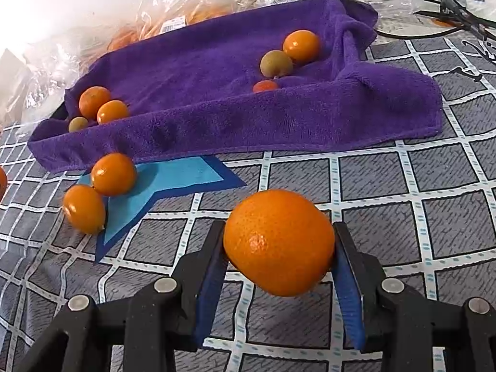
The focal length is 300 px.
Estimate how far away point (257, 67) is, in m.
0.269
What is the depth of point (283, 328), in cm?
11.3
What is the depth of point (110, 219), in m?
0.182
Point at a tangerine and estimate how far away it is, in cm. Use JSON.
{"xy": [279, 240], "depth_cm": 9.2}
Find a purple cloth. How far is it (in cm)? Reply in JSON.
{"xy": [185, 82], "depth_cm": 29.5}
